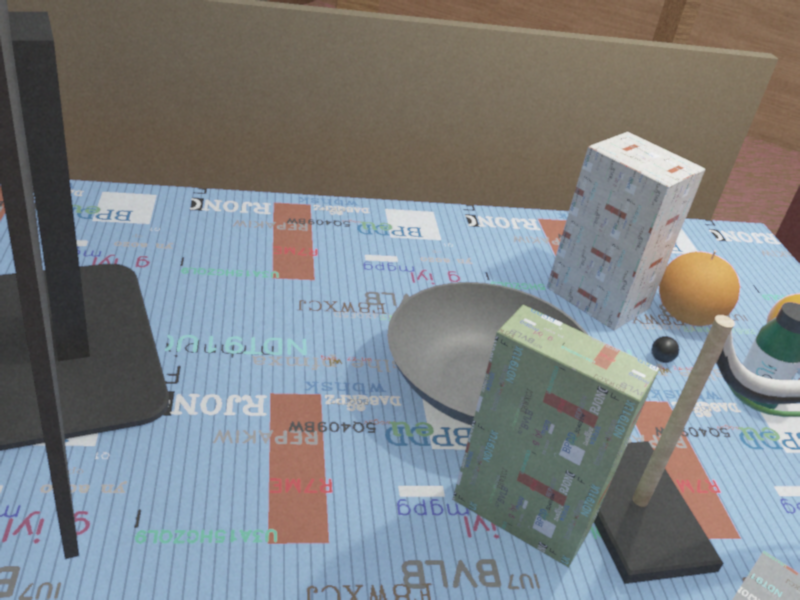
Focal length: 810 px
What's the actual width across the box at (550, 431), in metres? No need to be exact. 0.10 m
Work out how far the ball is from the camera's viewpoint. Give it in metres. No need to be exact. 0.79 m
